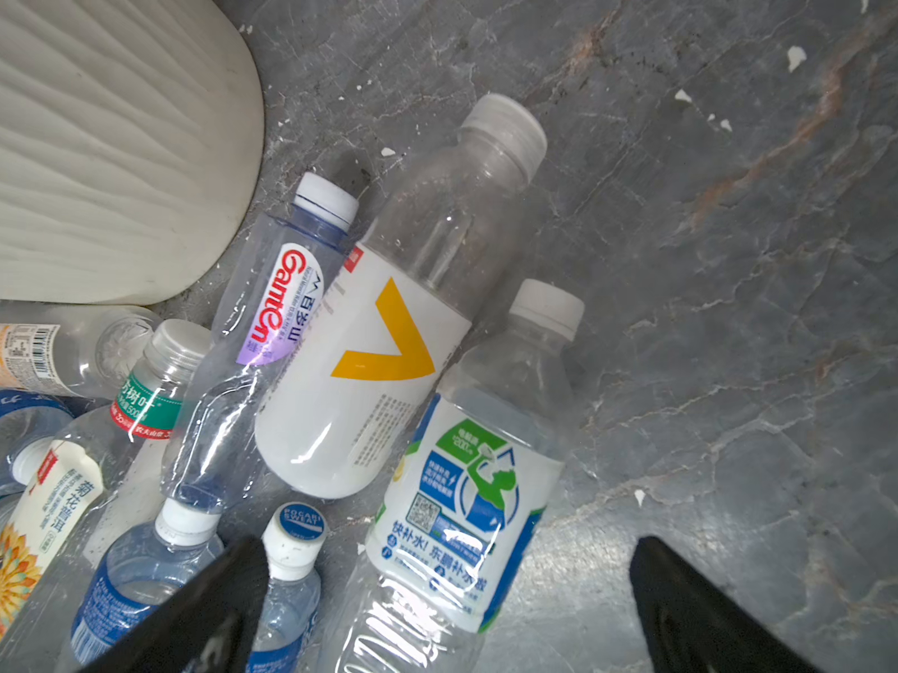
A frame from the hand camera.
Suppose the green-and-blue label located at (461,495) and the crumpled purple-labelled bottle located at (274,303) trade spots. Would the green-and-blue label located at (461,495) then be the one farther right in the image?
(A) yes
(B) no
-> (B) no
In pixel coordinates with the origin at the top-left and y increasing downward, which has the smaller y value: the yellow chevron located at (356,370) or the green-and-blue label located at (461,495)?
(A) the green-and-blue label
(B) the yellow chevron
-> (B) the yellow chevron
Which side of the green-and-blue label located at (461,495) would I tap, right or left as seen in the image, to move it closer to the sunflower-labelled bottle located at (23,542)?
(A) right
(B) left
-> (A) right
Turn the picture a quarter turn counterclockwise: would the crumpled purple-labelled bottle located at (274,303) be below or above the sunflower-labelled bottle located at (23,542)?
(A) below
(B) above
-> (B) above
